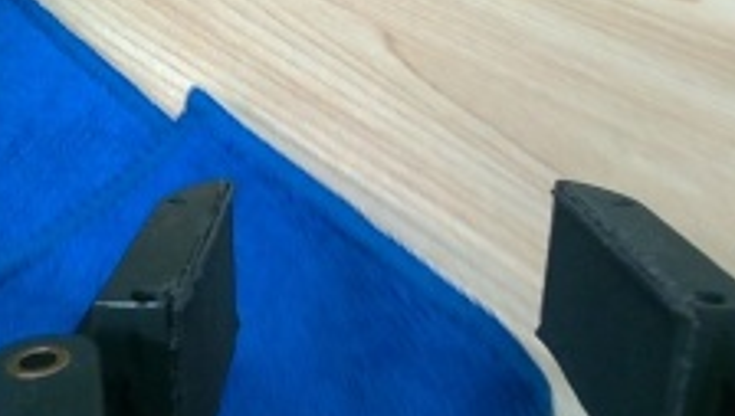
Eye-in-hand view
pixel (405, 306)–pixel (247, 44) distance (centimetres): 7.8
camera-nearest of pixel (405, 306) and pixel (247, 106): pixel (405, 306)
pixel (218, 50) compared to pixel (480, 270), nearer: pixel (480, 270)
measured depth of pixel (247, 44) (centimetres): 17.3
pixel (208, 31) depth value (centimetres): 17.5
